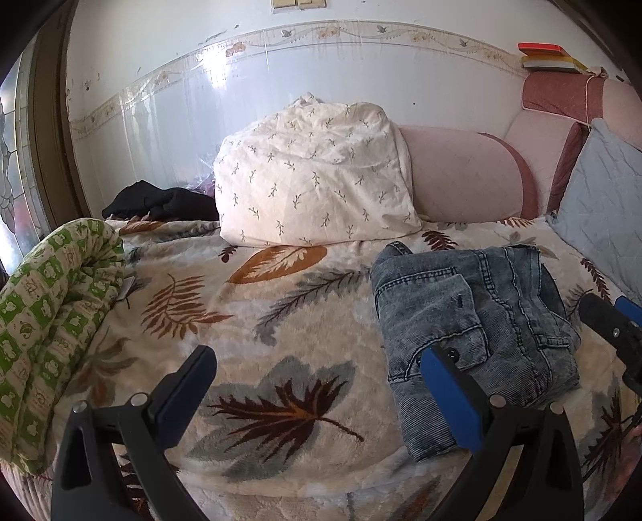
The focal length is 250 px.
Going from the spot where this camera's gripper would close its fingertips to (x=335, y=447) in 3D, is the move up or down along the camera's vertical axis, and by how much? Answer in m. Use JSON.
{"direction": "down", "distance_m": 0.100}

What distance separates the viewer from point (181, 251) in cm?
43.9

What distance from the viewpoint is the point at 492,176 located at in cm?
45.0

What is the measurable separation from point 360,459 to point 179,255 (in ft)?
1.494

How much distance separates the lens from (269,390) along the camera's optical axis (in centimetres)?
21.0

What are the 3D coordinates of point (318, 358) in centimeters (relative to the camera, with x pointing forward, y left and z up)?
(24.0, -0.1, -8.3)

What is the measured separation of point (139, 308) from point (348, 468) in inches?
14.35

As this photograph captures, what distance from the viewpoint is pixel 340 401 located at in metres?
0.198

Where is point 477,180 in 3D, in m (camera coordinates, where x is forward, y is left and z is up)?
(0.455, -0.373, 0.221)

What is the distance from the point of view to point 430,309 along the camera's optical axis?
19.9 cm

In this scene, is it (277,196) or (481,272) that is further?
(277,196)

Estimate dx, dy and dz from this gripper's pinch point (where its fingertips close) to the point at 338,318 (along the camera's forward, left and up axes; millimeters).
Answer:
(154, -25, -14)

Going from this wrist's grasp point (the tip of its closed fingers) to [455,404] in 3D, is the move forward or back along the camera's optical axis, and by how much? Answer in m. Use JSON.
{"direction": "back", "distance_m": 0.060}

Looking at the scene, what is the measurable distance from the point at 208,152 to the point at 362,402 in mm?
851

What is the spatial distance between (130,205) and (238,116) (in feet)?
1.421

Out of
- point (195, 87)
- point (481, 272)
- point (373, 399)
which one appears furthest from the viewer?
point (195, 87)

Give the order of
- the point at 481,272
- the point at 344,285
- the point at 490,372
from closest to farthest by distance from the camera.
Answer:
1. the point at 490,372
2. the point at 481,272
3. the point at 344,285

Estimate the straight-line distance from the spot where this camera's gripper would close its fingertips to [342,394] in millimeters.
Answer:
105

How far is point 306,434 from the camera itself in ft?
0.565

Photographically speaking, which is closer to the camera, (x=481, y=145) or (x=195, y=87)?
(x=481, y=145)

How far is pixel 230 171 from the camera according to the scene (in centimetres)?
43.4

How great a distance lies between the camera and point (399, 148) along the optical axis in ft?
1.474

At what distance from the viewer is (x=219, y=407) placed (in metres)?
0.193

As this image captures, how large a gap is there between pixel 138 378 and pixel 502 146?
0.902m

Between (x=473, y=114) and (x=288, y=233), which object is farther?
(x=473, y=114)

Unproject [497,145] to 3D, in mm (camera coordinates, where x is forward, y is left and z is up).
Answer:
(471, -497, 358)

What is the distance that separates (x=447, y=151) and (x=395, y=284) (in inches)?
16.94
